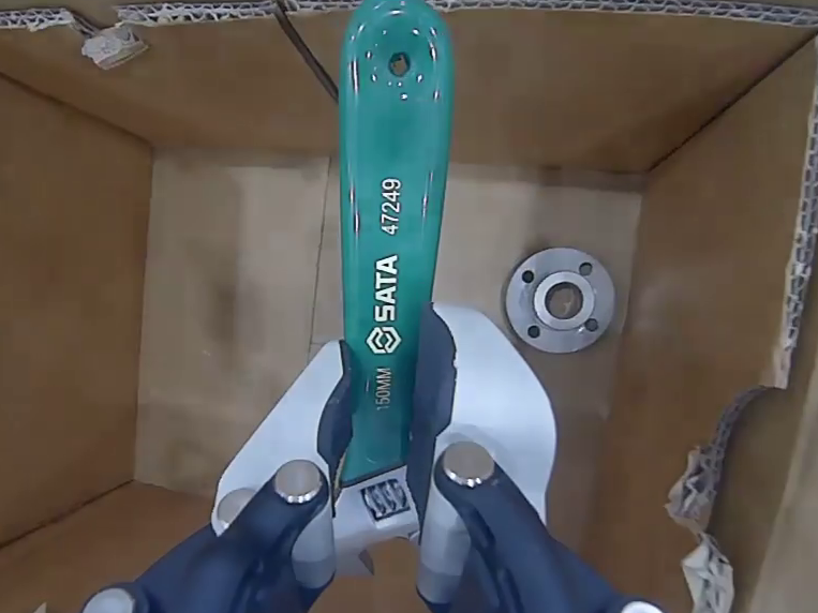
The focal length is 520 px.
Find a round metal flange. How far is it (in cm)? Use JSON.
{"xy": [558, 297], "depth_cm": 26.8}
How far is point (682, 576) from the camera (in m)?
0.16
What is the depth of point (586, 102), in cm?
17.8
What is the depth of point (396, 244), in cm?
11.3
